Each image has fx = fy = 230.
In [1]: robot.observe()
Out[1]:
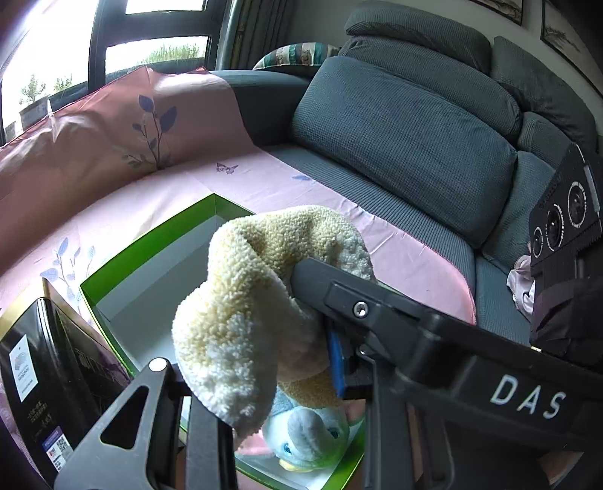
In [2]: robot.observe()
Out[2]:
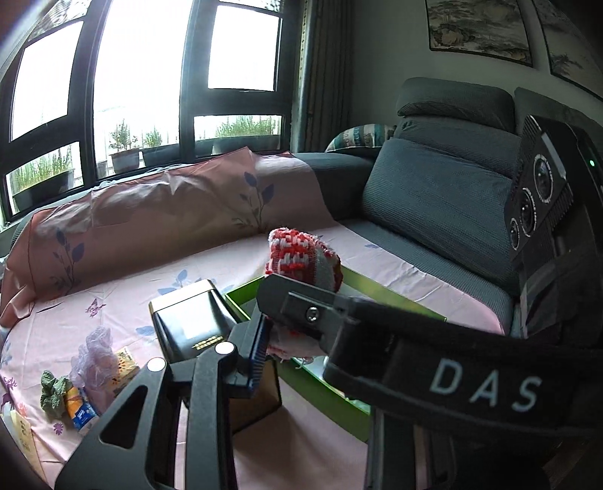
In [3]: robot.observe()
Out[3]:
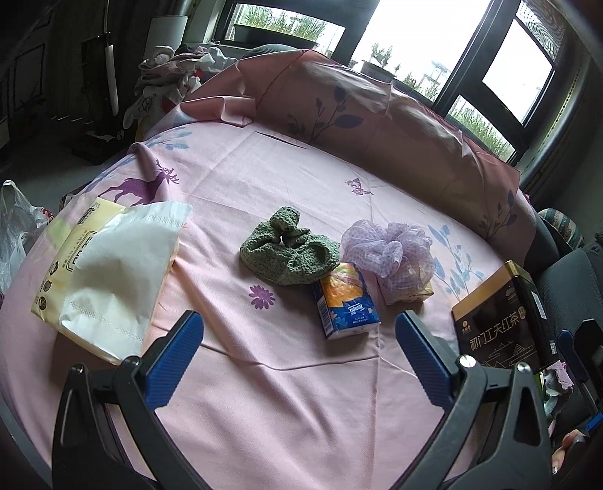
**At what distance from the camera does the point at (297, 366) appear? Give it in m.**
0.175 m

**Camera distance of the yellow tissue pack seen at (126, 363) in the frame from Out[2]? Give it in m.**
0.229 m

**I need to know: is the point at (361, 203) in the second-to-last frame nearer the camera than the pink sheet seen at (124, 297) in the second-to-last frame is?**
no

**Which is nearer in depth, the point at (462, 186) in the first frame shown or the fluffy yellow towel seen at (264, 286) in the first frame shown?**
the fluffy yellow towel seen at (264, 286) in the first frame shown

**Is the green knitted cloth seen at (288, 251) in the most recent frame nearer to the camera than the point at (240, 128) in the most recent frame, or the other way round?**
the green knitted cloth seen at (288, 251) in the most recent frame

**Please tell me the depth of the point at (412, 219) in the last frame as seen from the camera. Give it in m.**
0.407 m

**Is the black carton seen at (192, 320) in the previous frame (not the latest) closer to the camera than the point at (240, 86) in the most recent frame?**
yes

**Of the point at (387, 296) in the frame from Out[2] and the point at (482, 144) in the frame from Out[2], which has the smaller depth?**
the point at (387, 296) in the frame from Out[2]

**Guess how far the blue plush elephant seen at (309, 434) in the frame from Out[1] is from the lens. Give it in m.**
0.101 m

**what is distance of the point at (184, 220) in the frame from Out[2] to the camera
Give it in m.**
0.555 m

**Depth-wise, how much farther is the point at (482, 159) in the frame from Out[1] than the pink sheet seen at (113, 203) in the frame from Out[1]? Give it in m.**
0.100 m

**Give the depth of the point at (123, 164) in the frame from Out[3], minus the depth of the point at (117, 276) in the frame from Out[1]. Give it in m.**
0.059 m

